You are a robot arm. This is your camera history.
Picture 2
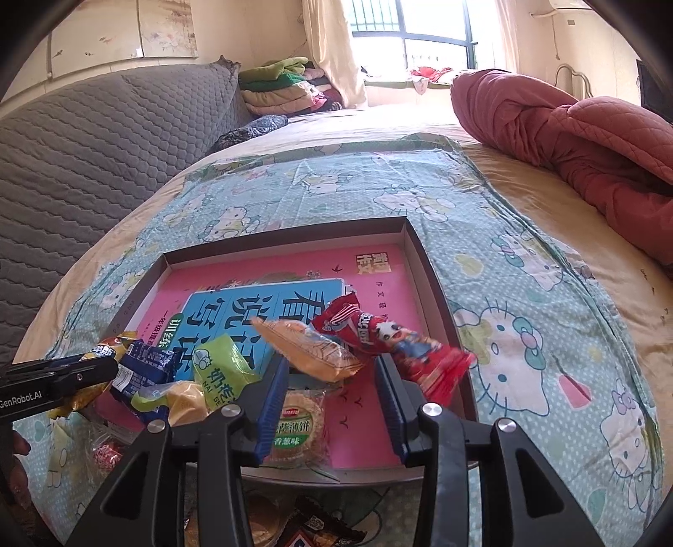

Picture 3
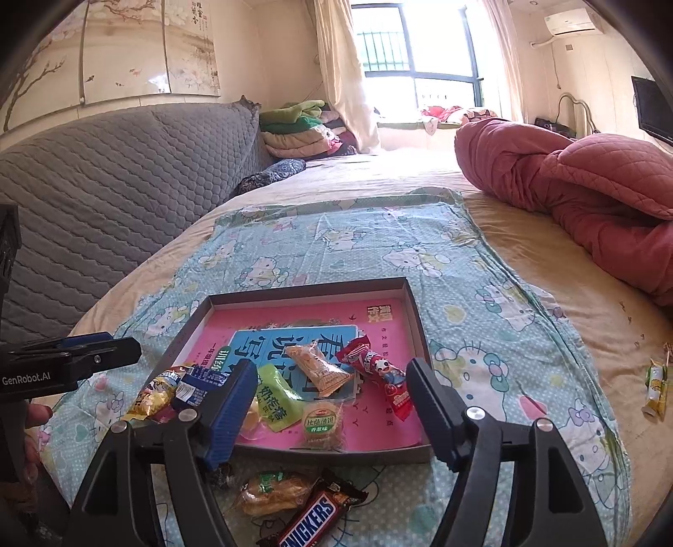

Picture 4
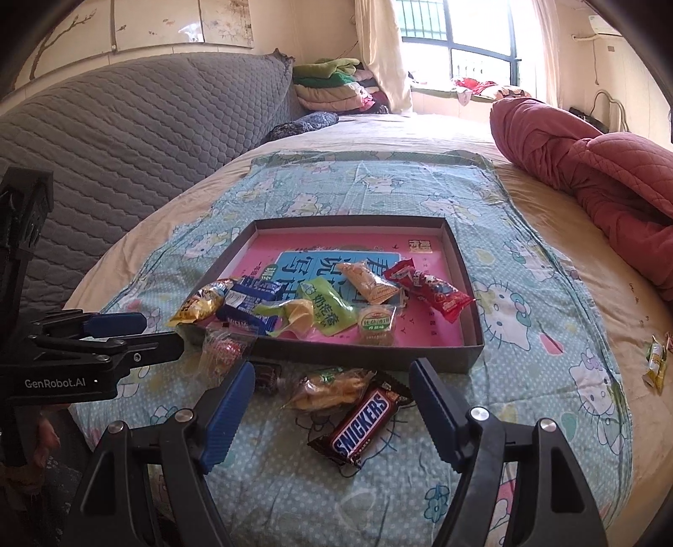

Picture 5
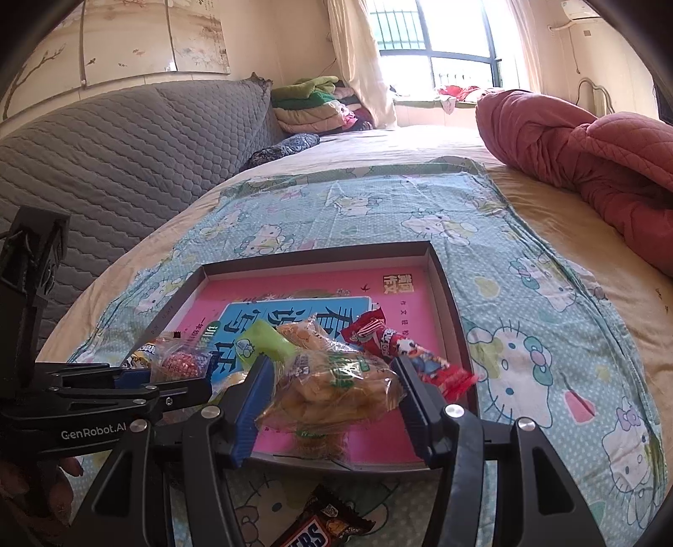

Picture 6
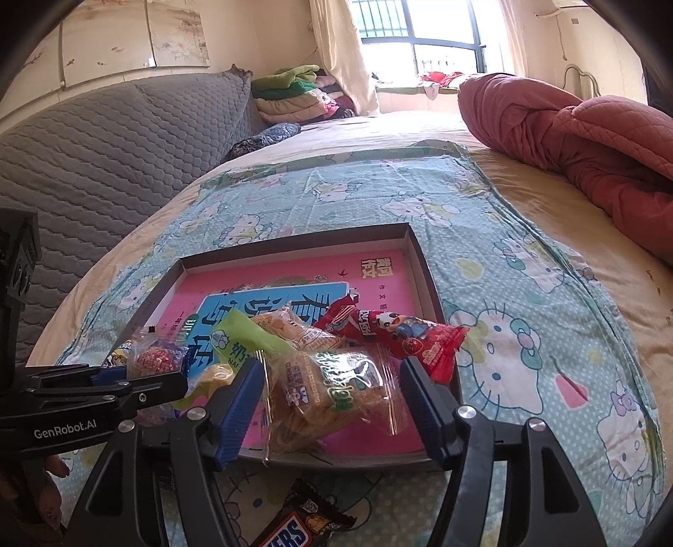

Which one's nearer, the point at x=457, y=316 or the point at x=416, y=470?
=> The nearer one is the point at x=416, y=470.
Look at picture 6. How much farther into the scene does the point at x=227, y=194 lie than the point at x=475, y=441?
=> I'd say 20.0 inches.
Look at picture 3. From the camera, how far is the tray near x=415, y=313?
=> It's 10.9 inches away.
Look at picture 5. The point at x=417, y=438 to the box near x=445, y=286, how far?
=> It's about 6.4 inches.
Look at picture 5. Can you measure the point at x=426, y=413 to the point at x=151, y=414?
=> Roughly 4.7 inches in a straight line.
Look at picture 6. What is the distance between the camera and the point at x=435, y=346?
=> It's 5.0 inches away.
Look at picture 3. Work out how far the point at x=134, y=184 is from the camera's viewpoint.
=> About 24.0 inches from the camera.
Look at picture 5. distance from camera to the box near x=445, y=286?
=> About 8.2 inches from the camera.
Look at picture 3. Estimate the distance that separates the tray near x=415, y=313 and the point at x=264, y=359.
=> approx 7.0 inches
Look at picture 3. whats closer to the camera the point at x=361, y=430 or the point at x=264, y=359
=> The closer one is the point at x=361, y=430.
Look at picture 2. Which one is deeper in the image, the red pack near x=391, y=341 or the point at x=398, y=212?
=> The point at x=398, y=212 is further away.
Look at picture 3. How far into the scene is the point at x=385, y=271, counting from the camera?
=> It's about 16.1 inches away.
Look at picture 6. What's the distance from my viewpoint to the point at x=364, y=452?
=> About 5.0 inches.
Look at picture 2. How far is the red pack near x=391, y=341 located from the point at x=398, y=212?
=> Just about 9.2 inches.
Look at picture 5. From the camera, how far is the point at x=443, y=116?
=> Its depth is about 79.6 inches.
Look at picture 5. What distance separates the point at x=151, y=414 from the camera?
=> Approximately 3.5 inches.
